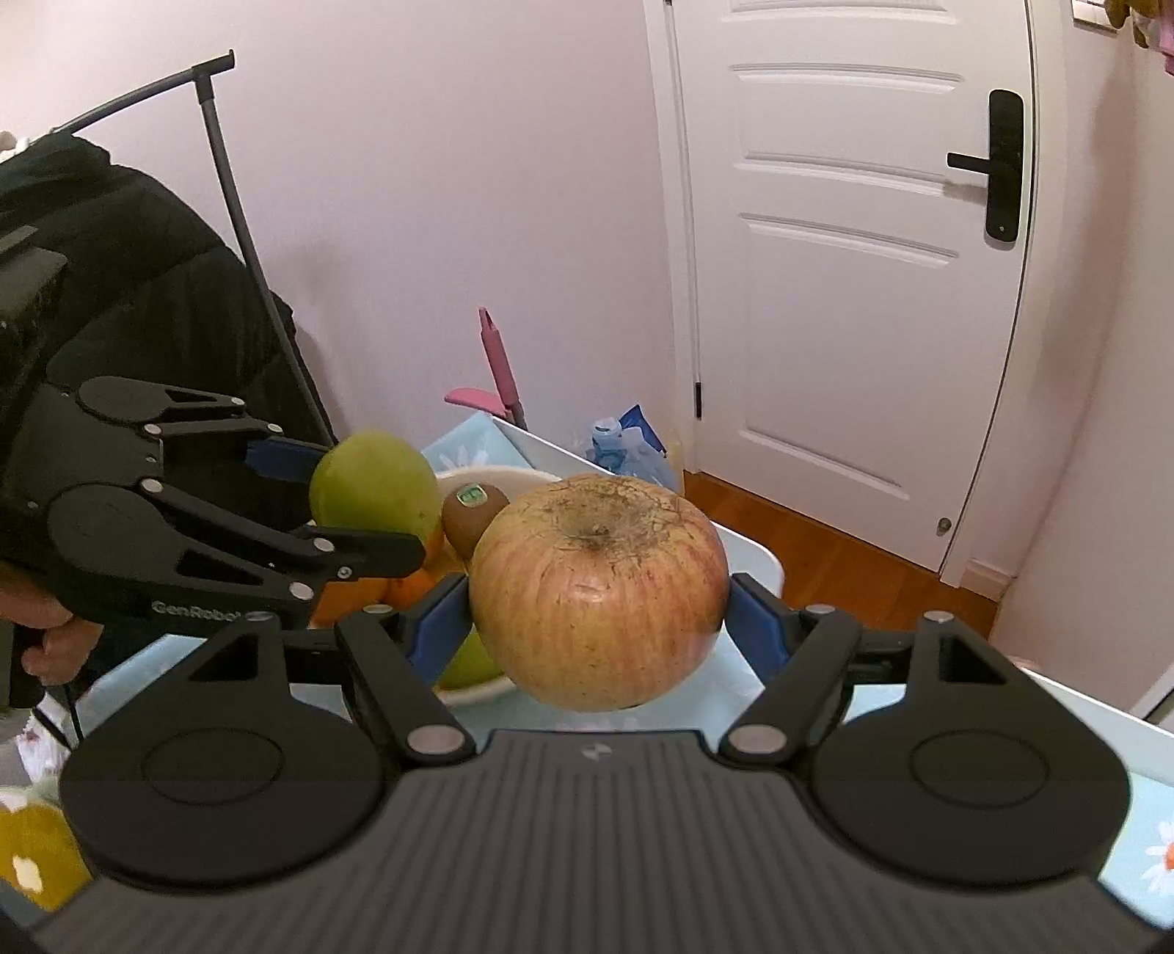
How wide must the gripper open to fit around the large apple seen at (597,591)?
Edge to edge, the large apple seen at (597,591) spans 6.1cm.
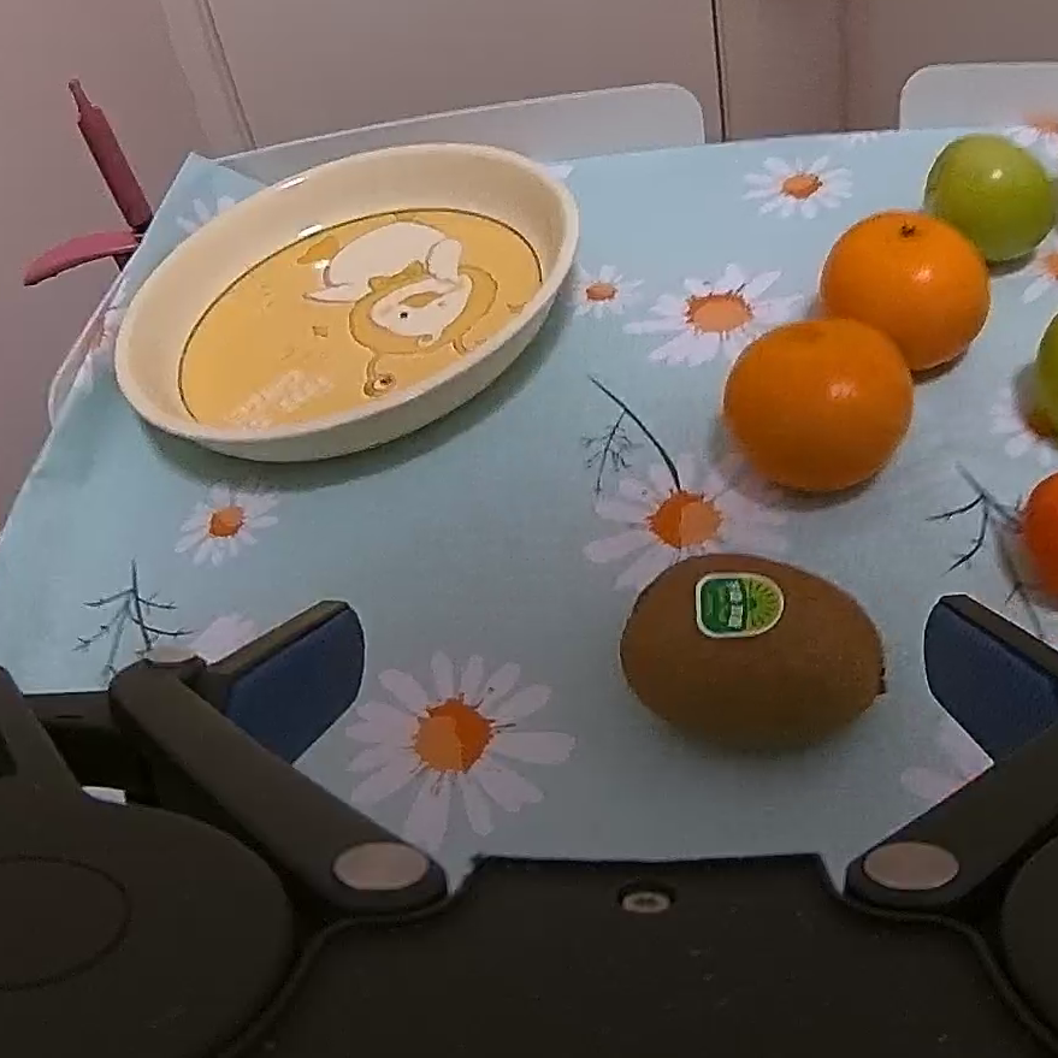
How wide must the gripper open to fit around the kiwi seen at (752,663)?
Edge to edge, the kiwi seen at (752,663) spans 4.8cm.
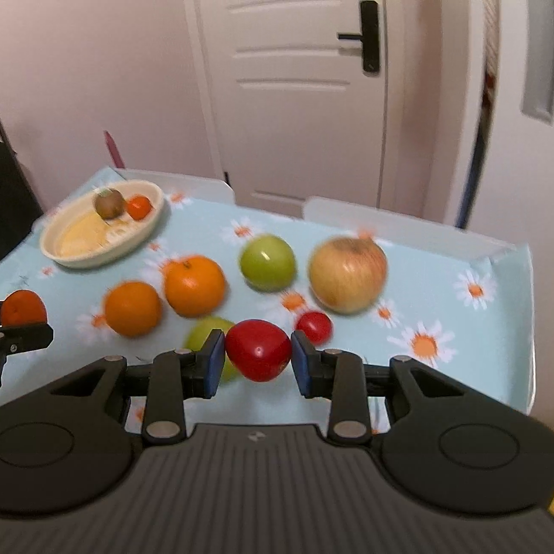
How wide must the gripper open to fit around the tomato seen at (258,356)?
Edge to edge, the tomato seen at (258,356) spans 2.9cm.
